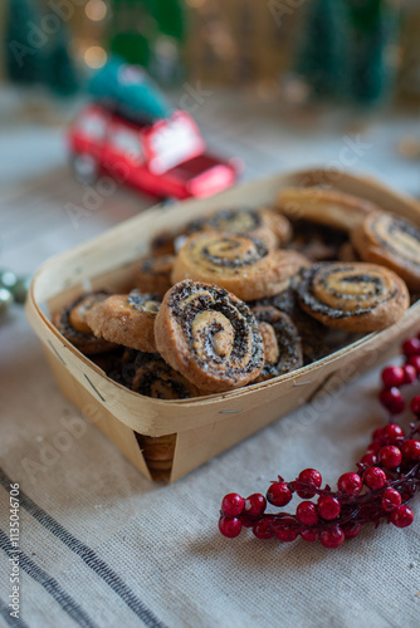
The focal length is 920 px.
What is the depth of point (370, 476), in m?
0.35
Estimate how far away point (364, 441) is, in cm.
39.1
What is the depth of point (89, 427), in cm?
39.4
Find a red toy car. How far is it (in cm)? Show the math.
Position in the image: (147, 153)
Edges: (69, 135), (237, 175)
Apparent size = sqrt((237 - 69)^2 + (175 - 135)^2) = 173 px
True size: about 10.4 cm
Distance = focal length * true size / apparent size = 920 * 10.4 / 173 = 55.3 cm
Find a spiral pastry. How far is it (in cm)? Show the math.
Position in the image: (237, 264)
Edges: (176, 256), (306, 265)
Apparent size = sqrt((306 - 176)^2 + (265 - 256)^2) = 130 px
True size: about 5.5 cm
Distance = focal length * true size / apparent size = 920 * 5.5 / 130 = 38.9 cm
